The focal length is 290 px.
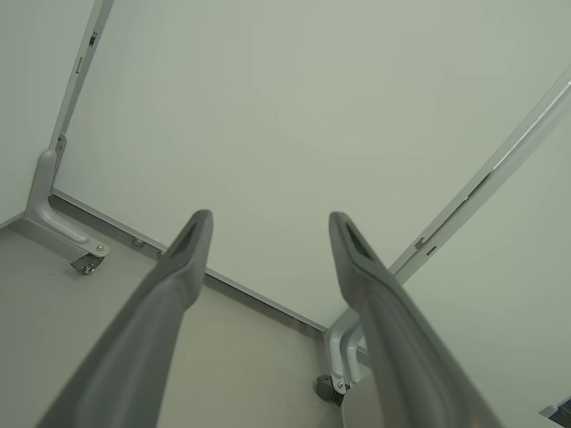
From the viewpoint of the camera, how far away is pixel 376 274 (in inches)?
3.29

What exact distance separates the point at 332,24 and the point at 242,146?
33.0cm

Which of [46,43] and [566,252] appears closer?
[46,43]

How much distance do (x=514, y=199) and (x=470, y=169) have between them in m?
0.163

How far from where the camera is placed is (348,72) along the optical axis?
2.135 feet

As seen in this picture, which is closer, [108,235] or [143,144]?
[143,144]

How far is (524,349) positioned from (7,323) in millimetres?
1480

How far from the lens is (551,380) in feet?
3.646

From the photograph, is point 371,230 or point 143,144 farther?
point 371,230

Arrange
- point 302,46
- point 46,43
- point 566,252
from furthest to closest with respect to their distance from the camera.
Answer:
1. point 566,252
2. point 302,46
3. point 46,43

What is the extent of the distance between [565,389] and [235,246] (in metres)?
1.382

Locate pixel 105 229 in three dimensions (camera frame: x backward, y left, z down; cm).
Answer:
(-84.6, 55.1, 4.7)

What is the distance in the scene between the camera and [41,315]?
0.560m

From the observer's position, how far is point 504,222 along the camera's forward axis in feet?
2.735

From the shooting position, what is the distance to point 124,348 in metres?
0.060

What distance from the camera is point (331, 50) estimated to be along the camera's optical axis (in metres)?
0.629

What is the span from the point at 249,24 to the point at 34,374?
80.2 centimetres

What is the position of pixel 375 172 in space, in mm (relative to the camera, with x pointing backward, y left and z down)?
(-757, -227, -106)

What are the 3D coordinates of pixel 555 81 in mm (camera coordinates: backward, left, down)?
(-677, -623, -307)

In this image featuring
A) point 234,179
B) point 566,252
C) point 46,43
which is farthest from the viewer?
point 566,252

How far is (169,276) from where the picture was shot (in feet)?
0.260

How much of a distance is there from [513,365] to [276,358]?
2.847ft

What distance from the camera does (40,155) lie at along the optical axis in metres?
0.568
